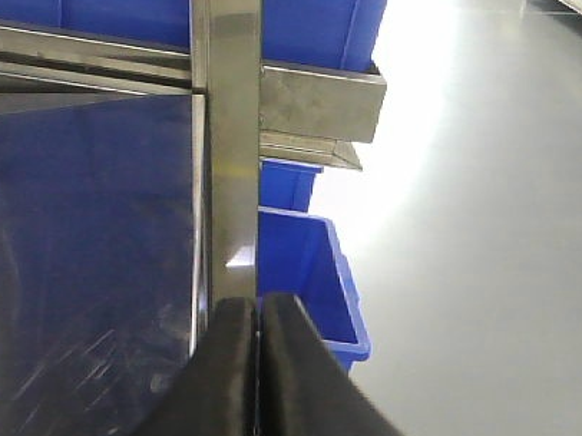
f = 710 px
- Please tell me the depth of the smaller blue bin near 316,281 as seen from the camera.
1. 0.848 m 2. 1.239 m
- 2
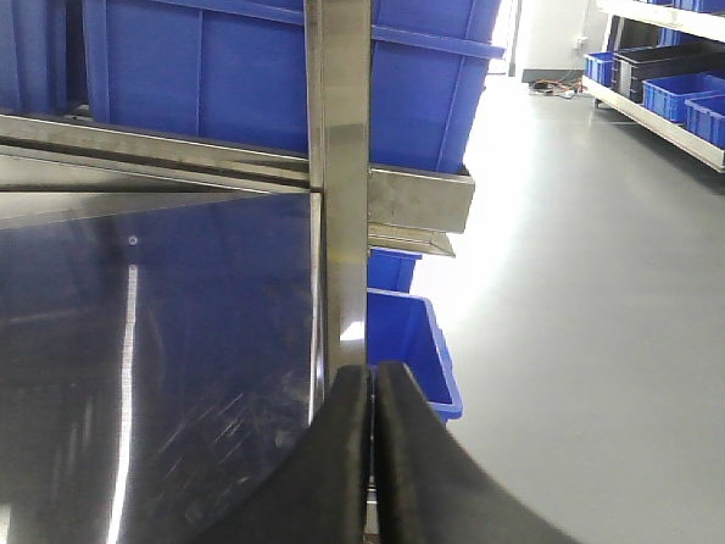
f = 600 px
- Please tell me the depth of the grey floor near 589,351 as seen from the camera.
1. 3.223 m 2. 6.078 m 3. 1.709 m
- 3
